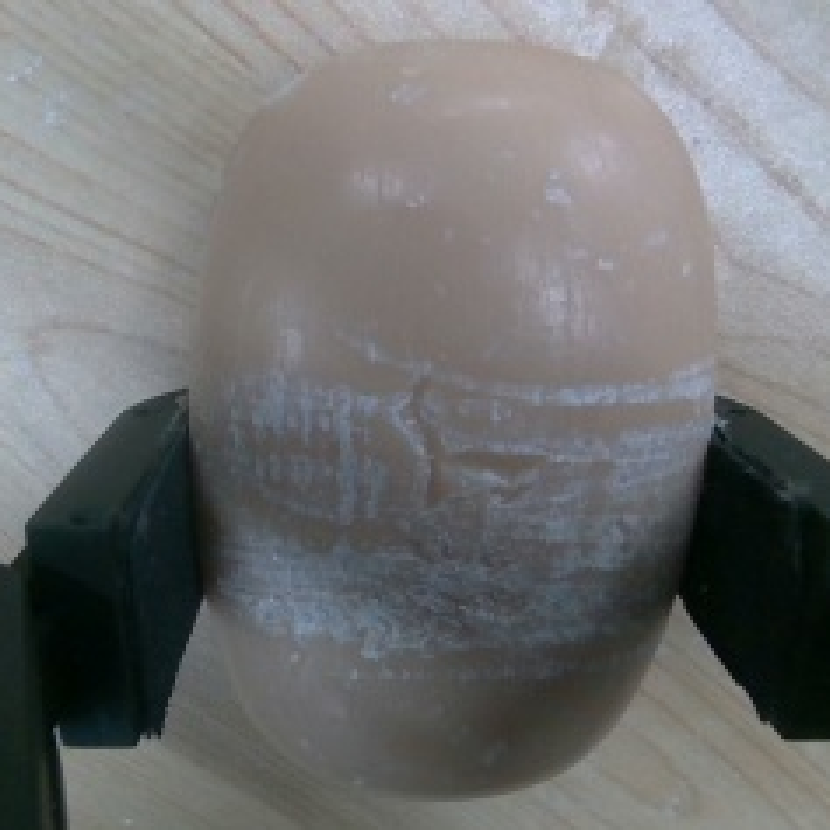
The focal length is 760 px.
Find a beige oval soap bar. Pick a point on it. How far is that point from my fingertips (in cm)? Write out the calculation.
Where the fingertips would meet: at (451, 464), depth ≈ 11.2 cm
Beige oval soap bar: at (457, 351), depth ≈ 6.4 cm
Ahead = object depth - fingertip depth = 6.4 - 11.2 = -4.8 cm
Right of the fingertips ≈ -0.3 cm
Down from the fingertips ≈ -1.2 cm
Distance = √(ahead² + right² + down²) = √((-4.8)² + (-0.3)² + (-1.2)²) = 5.0 cm
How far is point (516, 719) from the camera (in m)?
0.076
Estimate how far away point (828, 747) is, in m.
0.120
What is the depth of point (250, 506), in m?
0.072
